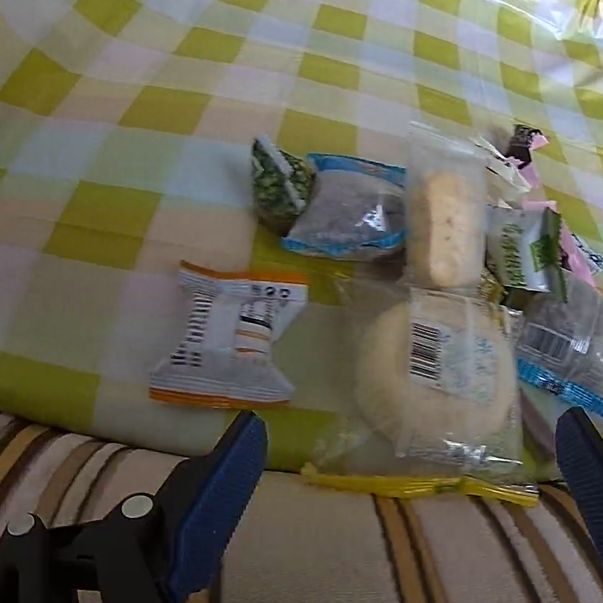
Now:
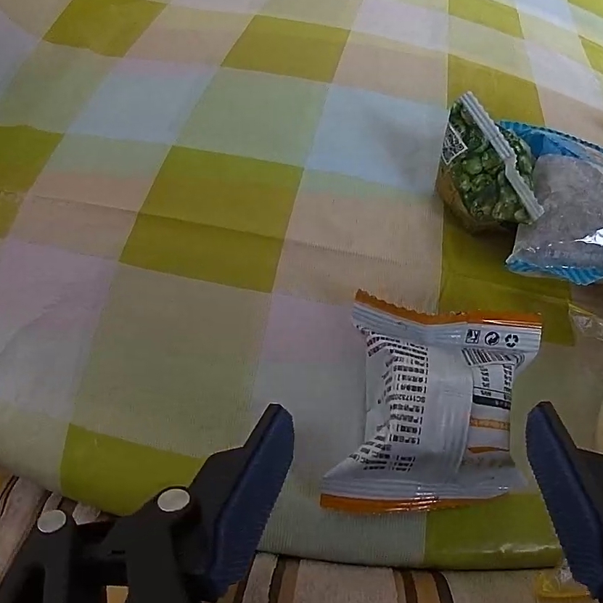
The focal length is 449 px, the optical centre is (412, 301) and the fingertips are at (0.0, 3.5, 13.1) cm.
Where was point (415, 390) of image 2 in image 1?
[202, 311]
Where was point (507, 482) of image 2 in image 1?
[275, 386]
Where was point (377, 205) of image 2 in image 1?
[214, 216]
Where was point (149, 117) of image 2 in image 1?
[65, 160]
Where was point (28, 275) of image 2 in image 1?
out of view
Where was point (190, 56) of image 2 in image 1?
[96, 116]
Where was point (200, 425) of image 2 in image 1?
[80, 350]
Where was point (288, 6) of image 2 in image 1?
[170, 77]
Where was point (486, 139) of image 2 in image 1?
[274, 162]
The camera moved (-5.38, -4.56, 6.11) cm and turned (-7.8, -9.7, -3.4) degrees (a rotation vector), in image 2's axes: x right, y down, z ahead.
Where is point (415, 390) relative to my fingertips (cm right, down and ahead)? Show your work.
In image 1: (202, 311)
Lens distortion: large, but it mostly cancels out here
With the camera's turn undone = (202, 311) rotated by (7.8, 9.7, 3.4) degrees = (289, 241)
Parallax in y = 241 - 390 = -149 px
Pixels from centre = 241 - 301 = -60 px
Depth = (focal length × move down - pixels from centre × move ahead) / parallax = (449 × (-4.56) - (-60) × 6.11) / (-149) = (-2047.44 - (-366.6)) / (-149) = -1680.84 / (-149) = 11.3 cm
Right of the camera = (x - centre x) × depth / focal length = (415 - 412) × 11.3 / 449 = 0.1 cm
Down from the camera = (y - centre y) × depth / focal length = (390 - 301) × 11.3 / 449 = 2.2 cm
From the fingertips = (right, down, depth) - fingertips = (0.1, 2.2, 11.3) - (0.0, 3.5, 13.1) = (0.1, -1.3, -1.8) cm
If I closed now, would that point be between the fingertips? maybe
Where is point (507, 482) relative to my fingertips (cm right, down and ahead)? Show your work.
In image 1: (275, 386)
Lens distortion: large, but it mostly cancels out here
With the camera's turn undone = (275, 386) rotated by (7.8, 9.7, 3.4) degrees = (353, 316)
Parallax in y = 316 - 482 = -166 px
Pixels from centre = 316 - 301 = 15 px
Depth = (focal length × move down - pixels from centre × move ahead) / parallax = (449 × (-4.56) - 15 × 6.11) / (-166) = (-2047.44 - 91.65) / (-166) = -2139.09 / (-166) = 12.9 cm
Right of the camera ≈ 3.0 cm
Down from the camera ≈ 5.6 cm
From the fingertips = (right, down, depth) - fingertips = (3.0, 5.6, 12.9) - (0.0, 3.5, 13.1) = (3.0, 2.1, -0.2) cm
If I closed now, would that point be between the fingertips? no
